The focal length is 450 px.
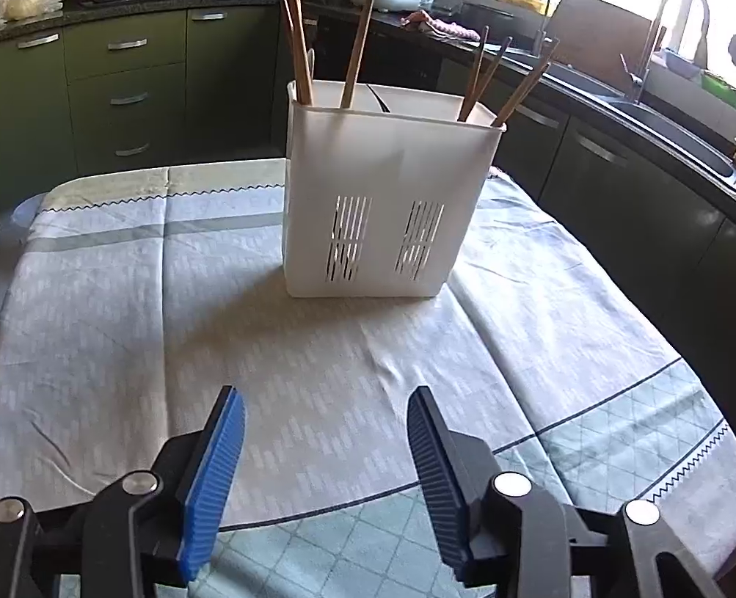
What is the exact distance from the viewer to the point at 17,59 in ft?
3.32

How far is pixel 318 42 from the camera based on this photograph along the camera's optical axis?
4.707ft

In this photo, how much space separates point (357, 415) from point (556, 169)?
2.881 ft

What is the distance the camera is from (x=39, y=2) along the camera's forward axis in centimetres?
106.4

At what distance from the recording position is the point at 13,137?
1178 millimetres

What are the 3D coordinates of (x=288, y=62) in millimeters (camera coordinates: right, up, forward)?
(-308, 961, 1638)

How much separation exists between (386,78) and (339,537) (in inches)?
51.52

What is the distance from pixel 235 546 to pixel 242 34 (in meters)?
1.81

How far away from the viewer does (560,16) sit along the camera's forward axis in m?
1.22

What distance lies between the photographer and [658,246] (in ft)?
2.64

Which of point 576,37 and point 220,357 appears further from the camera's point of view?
point 576,37

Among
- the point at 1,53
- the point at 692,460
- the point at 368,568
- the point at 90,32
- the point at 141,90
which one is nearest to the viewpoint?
the point at 368,568

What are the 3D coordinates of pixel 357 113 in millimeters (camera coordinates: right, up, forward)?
(-5, 110, 253)

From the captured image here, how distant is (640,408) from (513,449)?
145mm

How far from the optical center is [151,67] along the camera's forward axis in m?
1.38

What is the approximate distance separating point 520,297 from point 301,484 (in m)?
0.27

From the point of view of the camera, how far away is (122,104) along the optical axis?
140.5cm

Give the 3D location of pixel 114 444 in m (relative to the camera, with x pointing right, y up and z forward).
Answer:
(-0.152, -0.090, 0.233)

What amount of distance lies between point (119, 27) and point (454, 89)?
116.7cm

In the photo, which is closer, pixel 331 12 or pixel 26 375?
pixel 26 375

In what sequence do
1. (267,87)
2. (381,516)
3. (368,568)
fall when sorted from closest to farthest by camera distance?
(368,568) → (381,516) → (267,87)

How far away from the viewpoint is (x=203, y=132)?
172.0 cm

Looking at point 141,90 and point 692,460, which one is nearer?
point 692,460
